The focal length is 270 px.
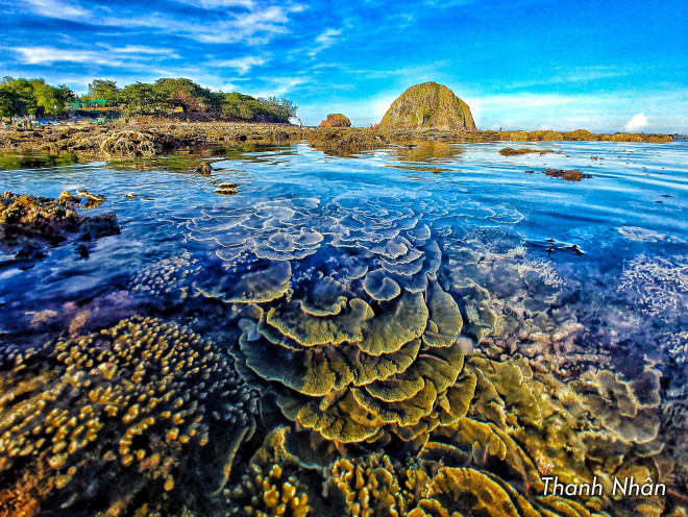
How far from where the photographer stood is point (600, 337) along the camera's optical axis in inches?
109

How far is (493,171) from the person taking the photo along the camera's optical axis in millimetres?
11867

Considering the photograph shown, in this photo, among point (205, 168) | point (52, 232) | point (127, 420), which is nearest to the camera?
point (127, 420)

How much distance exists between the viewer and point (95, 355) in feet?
7.18

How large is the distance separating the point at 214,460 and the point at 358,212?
4985 millimetres

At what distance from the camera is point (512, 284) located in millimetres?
3598

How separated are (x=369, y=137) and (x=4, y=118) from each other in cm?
7035

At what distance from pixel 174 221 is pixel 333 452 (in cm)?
494

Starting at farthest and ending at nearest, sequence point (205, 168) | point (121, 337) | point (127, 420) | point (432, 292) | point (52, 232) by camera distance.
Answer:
1. point (205, 168)
2. point (52, 232)
3. point (432, 292)
4. point (121, 337)
5. point (127, 420)

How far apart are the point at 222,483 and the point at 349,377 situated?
1074mm

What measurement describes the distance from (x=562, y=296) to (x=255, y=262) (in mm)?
3970

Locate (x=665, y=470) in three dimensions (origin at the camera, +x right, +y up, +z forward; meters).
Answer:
(2.14, -1.41, 1.81)

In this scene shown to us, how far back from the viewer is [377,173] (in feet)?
35.5

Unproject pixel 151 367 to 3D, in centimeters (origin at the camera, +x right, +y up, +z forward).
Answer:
(-153, -87, 216)

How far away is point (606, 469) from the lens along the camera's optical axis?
1.86m

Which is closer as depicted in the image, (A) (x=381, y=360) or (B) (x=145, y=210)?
(A) (x=381, y=360)

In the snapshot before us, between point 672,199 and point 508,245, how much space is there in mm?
6956

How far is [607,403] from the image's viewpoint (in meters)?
2.20

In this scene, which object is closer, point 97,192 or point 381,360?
point 381,360

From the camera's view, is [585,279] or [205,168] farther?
[205,168]

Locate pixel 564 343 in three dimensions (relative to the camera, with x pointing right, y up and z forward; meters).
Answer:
(2.23, -0.86, 2.75)

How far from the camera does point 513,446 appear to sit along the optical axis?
1.97 m

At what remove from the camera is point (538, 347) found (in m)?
2.73
